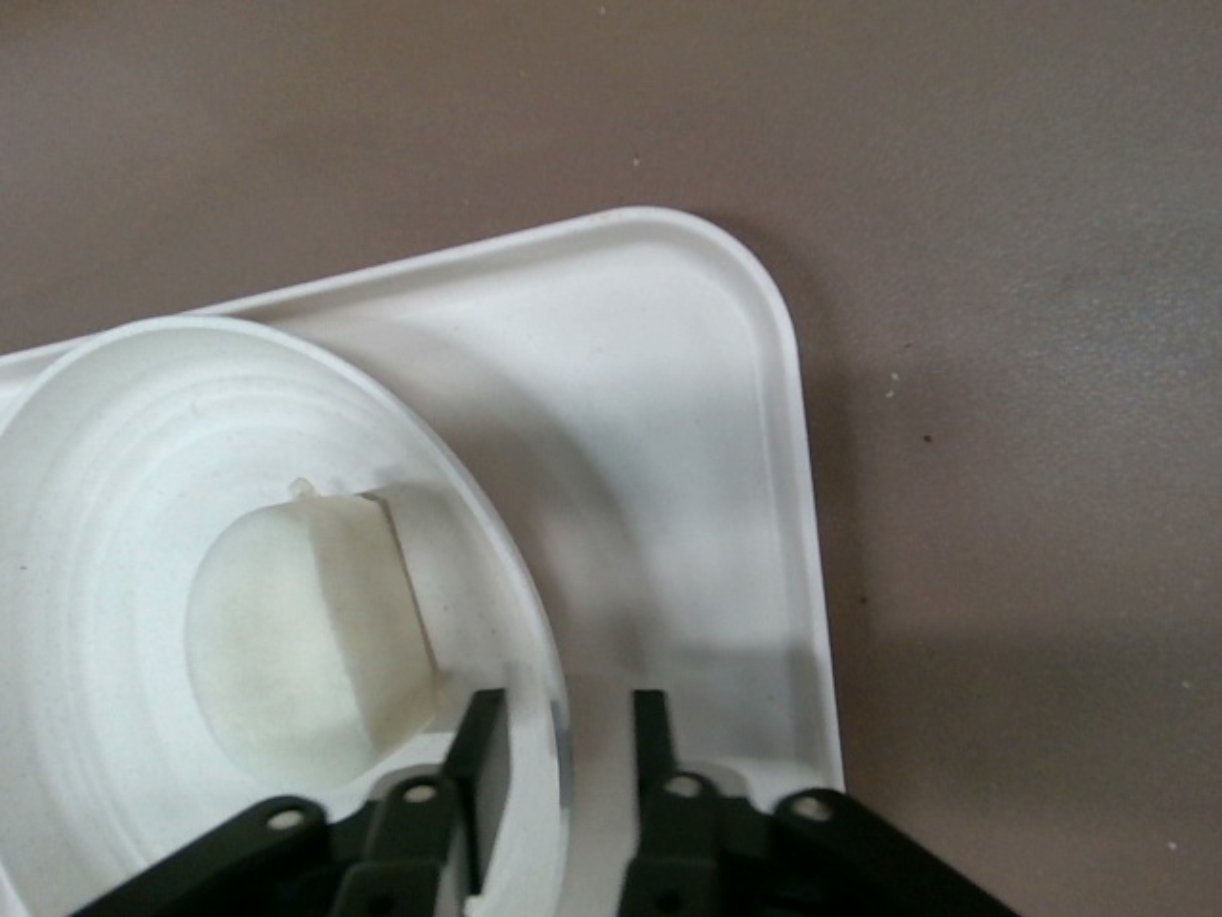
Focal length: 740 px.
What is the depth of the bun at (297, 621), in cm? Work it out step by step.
Physical span ≈ 6.1 cm
Endpoints: (263, 509), (345, 779)
Span in the image = sqrt((345 - 263)^2 + (779 - 509)^2) = 282 px
Distance = focal length * physical span / span in the image = 740 * 6.1 / 282 = 16.0 cm
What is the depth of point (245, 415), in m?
0.19
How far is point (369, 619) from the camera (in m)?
0.17
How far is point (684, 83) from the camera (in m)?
0.16
